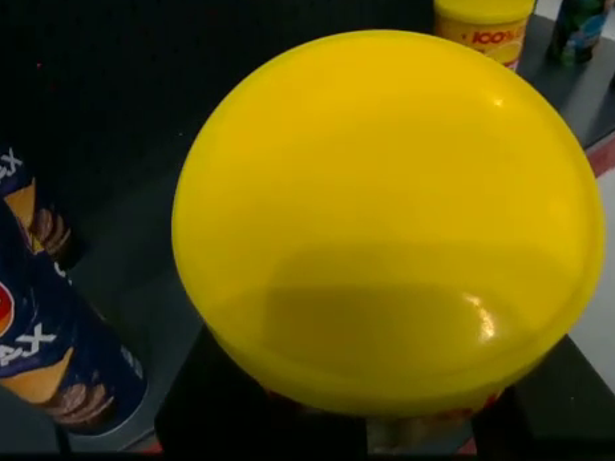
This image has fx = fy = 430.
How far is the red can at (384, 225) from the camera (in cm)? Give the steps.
Actual span ≈ 6.6 cm
Edge pixels: (241, 82), (529, 370)
Span in pixels = √((529 − 241)² + (370 − 82)²) = 407 px
Distance = focal length × actual span ÷ span in pixels = 430 × 6.6 ÷ 407 = 7.0 cm
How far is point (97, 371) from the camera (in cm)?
27.5
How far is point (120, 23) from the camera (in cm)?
41.9
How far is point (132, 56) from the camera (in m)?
0.442
